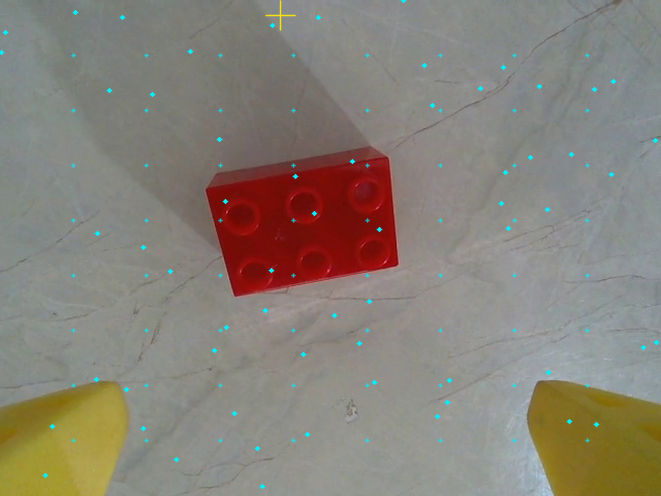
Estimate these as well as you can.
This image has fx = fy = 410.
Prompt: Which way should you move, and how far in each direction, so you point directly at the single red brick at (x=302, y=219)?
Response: 0.007 m left, then 0.033 m up

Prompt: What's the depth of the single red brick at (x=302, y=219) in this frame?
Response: 0.105 m

